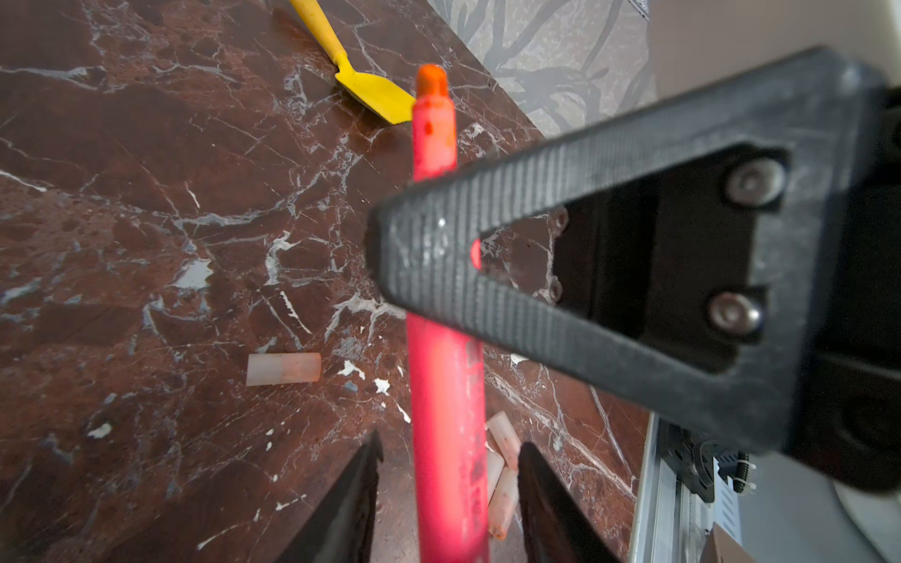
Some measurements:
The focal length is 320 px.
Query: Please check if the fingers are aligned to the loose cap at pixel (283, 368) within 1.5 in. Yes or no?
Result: No.
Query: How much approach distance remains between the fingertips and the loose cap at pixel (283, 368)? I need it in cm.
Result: 7.1 cm.
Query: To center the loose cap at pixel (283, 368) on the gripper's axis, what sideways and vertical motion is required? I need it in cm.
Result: Left 8.7 cm, down 2.8 cm.
